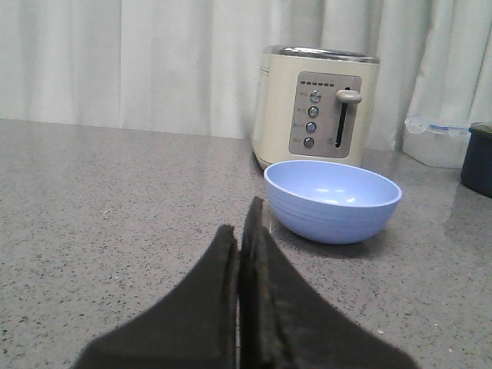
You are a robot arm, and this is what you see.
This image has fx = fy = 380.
Q: Compute the lateral displacement of the blue bowl at (344, 211) from the center of the fingertips.
A: 8.5 centimetres to the right
Q: After a 30 centimetres push forward along its pointing axis, is the end effector still shy of the blue bowl at (344, 211)? Write 1 for yes and 0 for no.
A: 0
